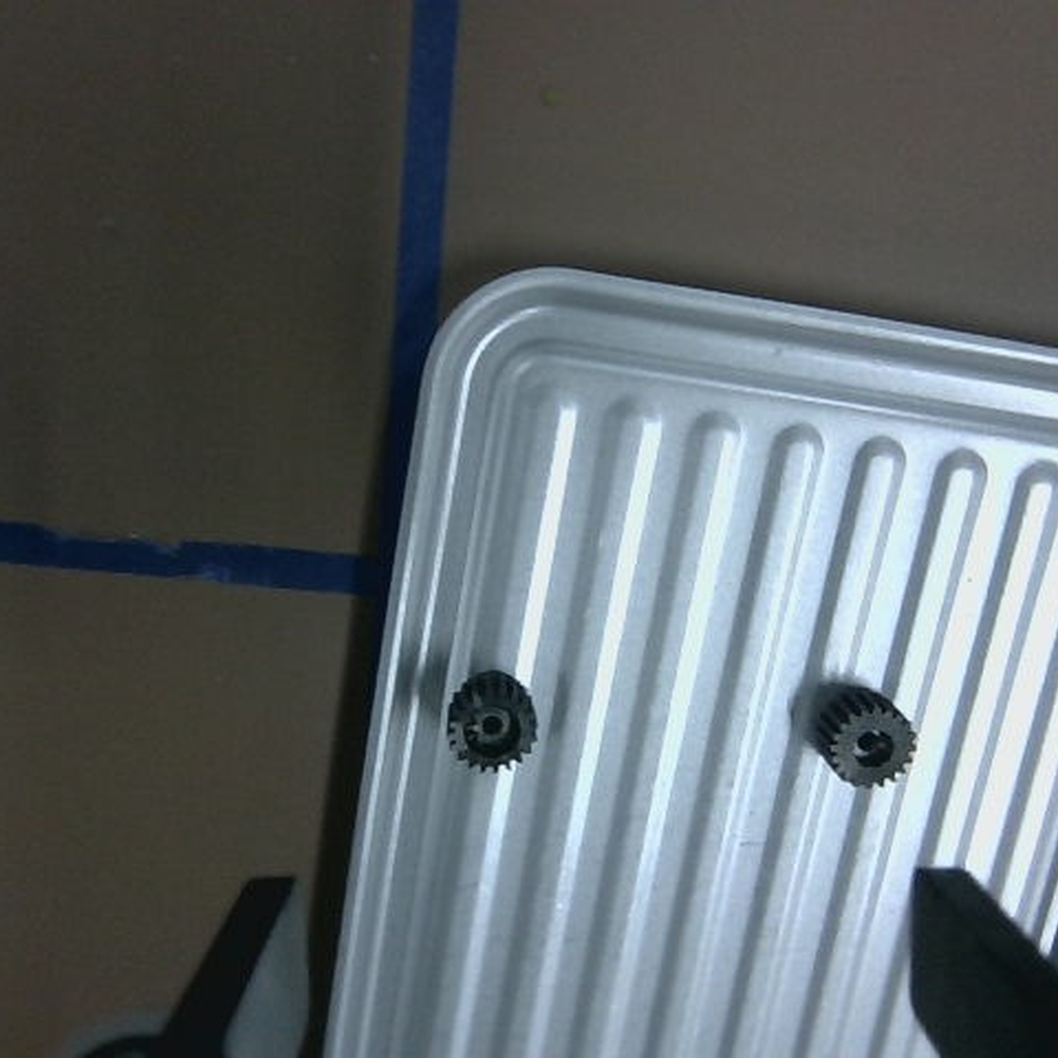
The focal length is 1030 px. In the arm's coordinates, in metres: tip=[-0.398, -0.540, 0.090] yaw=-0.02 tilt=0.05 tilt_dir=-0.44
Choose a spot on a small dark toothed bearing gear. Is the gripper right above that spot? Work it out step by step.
Small dark toothed bearing gear: pixel (492, 726)
Spot straight below the gripper: (558, 715)
Offset right in the image ≈ -0.016 m
Offset up in the image ≈ 0.001 m
Image right, in the arm's axes = (cos(yaw), sin(yaw)) = (cos(-0.02), sin(-0.02)) = (1.000, -0.020)
Image up, in the arm's axes = (-sin(yaw), cos(yaw)) = (0.020, 1.000)
Move = offset right · image right + offset up · image up = -0.016 · (1.000, -0.020) + 0.001 · (0.020, 1.000) = (-0.016, 0.001) m
New position = tip + move = (-0.398, -0.540) + (-0.016, 0.001) = (-0.414, -0.539) m
Length of the move = √((-0.016)² + 0.001²) = 0.016 m
Lined up (within 0.02 m)? 0.016 < 0.02, so yes
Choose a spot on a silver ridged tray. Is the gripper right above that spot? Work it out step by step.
Silver ridged tray: pixel (693, 505)
Spot straight below the gripper: (558, 715)
Offset right in the image ≈ 0.033 m
Offset up in the image ≈ 0.051 m
Image right, in the arm's axes = (cos(yaw), sin(yaw)) = (cos(-0.02), sin(-0.02)) = (1.000, -0.020)
Image up, in the arm's axes = (-sin(yaw), cos(yaw)) = (0.020, 1.000)
Move = offset right · image right + offset up · image up = 0.033 · (1.000, -0.020) + 0.051 · (0.020, 1.000) = (0.034, 0.050) m
New position = tip + move = (-0.398, -0.540) + (0.034, 0.050) = (-0.364, -0.490) m
Length of the move = √(0.034² + 0.050²) = 0.060 m
Lined up (within 0.02 m)? 0.060 ≥ 0.02, so no
